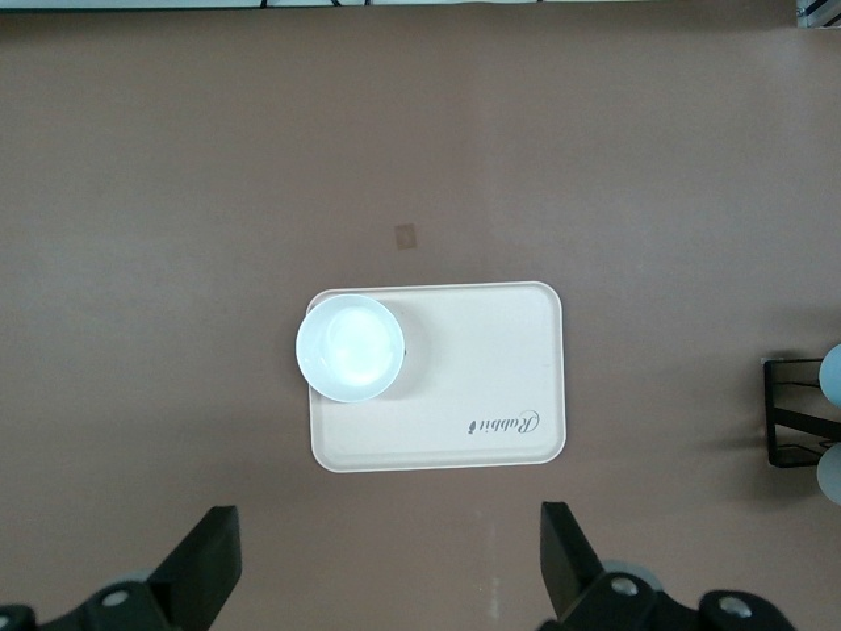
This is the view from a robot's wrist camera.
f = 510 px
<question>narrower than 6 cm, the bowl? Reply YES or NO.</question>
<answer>NO.</answer>
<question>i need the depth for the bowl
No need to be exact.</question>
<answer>60 cm.</answer>
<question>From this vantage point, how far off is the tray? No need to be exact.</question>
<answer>62 cm.</answer>
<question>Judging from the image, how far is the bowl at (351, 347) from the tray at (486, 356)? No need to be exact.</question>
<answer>16 cm.</answer>
